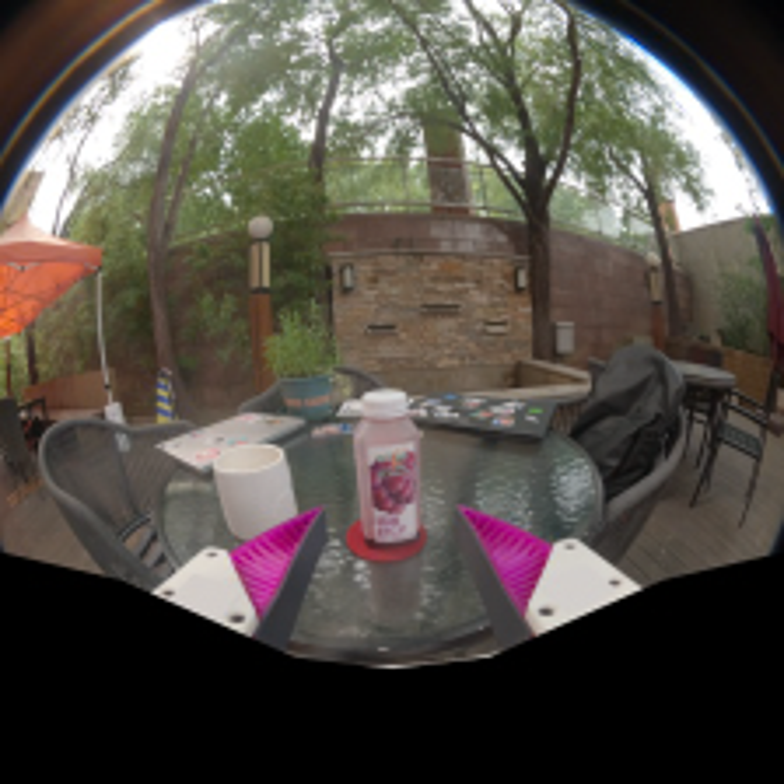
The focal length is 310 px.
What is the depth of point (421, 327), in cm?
327.4
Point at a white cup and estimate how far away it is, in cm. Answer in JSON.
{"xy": [253, 481], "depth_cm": 27.9}
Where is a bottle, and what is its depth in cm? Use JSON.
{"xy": [386, 435], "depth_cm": 27.4}
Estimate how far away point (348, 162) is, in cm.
282.8
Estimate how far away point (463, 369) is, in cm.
342.4
